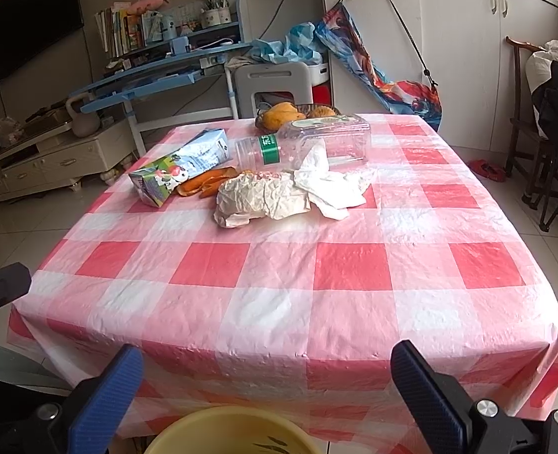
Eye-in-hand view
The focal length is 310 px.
How far is the surface at (198, 163) from me, looking through this camera? Tell me briefly.
34.4 centimetres from the camera.

I want to know how far the surface at (515, 183) is from the surface at (467, 82). Tell me briefly.
Somewhere around 51.2 centimetres.

whats closer to the camera the surface at (515, 183) or the surface at (192, 162)
Answer in a sentence.
The surface at (192, 162) is closer to the camera.

i need the depth for the surface at (54, 187)
Answer in a sentence.
The camera is 156.2 centimetres from the surface at (54, 187).

Compare the depth of the surface at (508, 138) and the surface at (171, 242); which is closer to the camera? Answer in a sentence.
That would be the surface at (171, 242).

What is the distance between the camera and the surface at (467, 82)? Answer in a sentence.
The depth is 106.1 centimetres.

